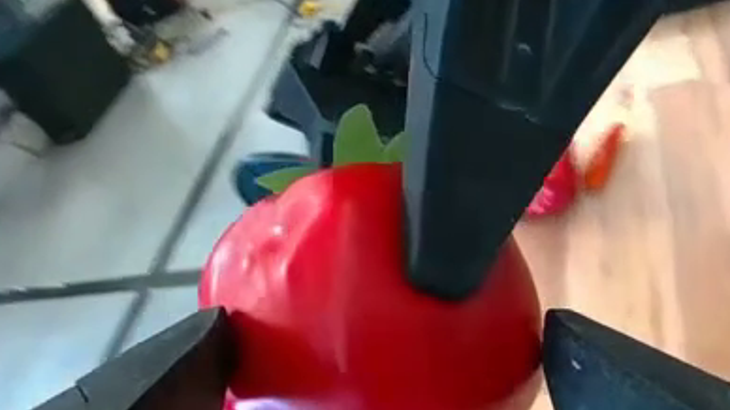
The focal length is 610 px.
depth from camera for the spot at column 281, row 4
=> 3.32m
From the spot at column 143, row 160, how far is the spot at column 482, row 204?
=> 2.82m
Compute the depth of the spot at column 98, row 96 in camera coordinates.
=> 3.38m
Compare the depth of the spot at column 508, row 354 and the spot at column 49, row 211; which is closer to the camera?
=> the spot at column 508, row 354
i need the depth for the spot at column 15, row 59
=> 2.99m
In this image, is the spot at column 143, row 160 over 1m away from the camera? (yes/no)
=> yes
